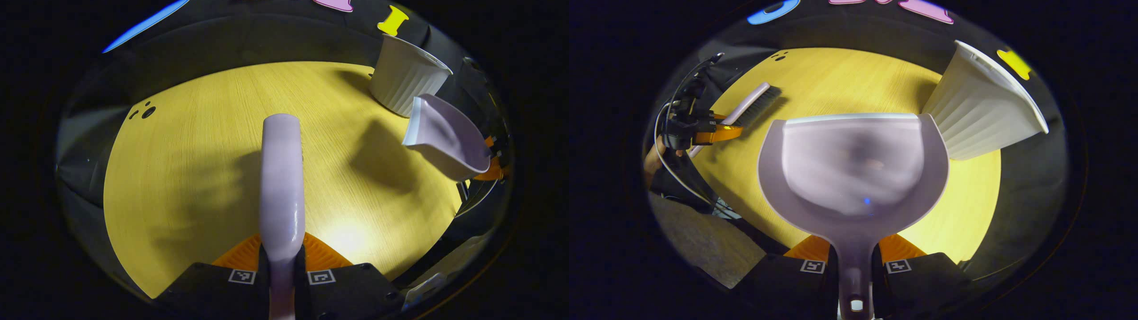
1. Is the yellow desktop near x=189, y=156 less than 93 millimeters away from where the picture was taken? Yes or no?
No
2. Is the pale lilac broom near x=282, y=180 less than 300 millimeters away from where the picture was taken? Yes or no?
Yes
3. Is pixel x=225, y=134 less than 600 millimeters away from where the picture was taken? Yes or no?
Yes
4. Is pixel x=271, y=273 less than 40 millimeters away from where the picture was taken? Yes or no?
No
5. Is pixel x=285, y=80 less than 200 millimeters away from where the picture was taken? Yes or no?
No
